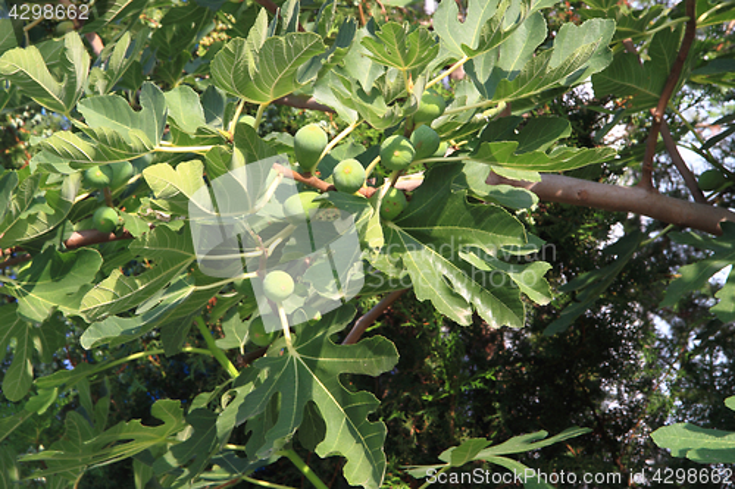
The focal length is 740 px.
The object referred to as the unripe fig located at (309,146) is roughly 4.1 cm long.
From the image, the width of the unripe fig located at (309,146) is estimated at 2.7 cm.
